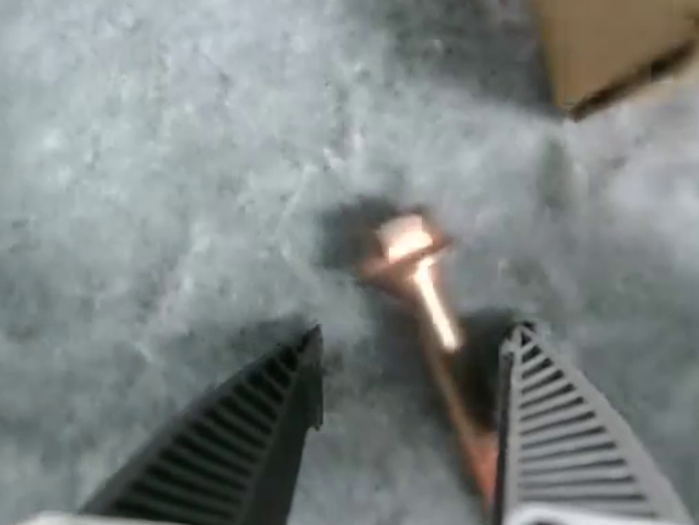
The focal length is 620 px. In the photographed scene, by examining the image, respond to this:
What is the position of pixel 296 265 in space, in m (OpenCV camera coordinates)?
(-0.011, 0.001, 0.132)

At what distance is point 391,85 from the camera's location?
13.1 cm

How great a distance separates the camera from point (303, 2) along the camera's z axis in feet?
0.43

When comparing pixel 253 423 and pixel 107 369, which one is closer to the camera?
pixel 253 423

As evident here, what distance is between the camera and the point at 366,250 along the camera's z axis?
13.1 cm

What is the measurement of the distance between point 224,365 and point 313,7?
0.260 ft

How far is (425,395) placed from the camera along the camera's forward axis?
0.429ft

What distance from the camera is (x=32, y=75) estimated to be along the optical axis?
13.5cm

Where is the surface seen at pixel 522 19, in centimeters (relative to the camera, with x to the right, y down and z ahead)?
(3.6, -5.1, 13.0)

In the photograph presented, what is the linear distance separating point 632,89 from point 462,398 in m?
0.07

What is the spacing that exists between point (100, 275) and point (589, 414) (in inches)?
3.98

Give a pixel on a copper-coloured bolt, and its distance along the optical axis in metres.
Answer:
(425, 294), 0.127 metres

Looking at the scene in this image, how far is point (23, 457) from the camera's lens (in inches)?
5.31

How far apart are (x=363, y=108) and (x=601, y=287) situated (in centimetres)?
6.2

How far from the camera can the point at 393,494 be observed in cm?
13.1

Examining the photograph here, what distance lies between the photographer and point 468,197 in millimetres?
130

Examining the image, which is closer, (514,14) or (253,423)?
(253,423)
